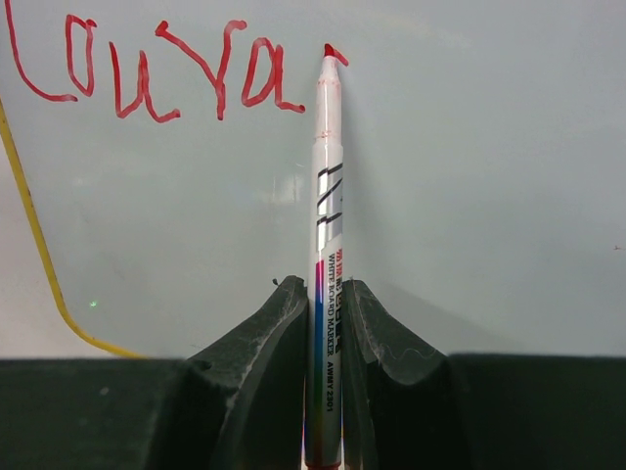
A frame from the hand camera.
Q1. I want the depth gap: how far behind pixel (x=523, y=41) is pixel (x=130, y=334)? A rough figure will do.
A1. approx. 14 cm

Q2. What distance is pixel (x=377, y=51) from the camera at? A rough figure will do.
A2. approx. 13 cm

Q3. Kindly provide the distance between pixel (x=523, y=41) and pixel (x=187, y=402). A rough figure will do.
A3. approx. 13 cm

